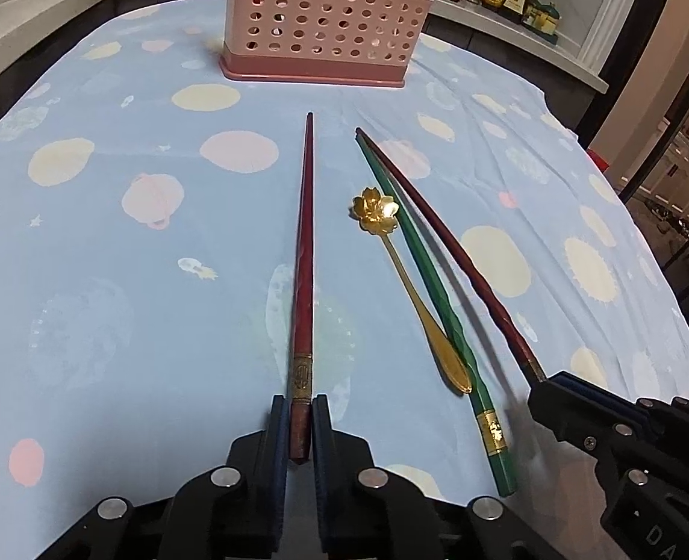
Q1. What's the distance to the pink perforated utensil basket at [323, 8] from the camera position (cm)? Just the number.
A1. 25.2

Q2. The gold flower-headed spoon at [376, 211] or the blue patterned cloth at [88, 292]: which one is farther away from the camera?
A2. gold flower-headed spoon

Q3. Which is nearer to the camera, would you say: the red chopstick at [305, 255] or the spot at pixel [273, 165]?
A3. red chopstick at [305, 255]

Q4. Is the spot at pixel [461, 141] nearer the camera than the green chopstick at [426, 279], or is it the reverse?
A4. green chopstick at [426, 279]

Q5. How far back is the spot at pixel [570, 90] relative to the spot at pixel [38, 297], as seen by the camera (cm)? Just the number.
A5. 74.1

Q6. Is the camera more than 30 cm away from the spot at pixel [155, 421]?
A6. nope

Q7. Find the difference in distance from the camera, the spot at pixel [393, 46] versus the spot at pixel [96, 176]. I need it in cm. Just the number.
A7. 13.1

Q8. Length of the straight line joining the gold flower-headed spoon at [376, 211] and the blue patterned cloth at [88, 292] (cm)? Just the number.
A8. 14.9

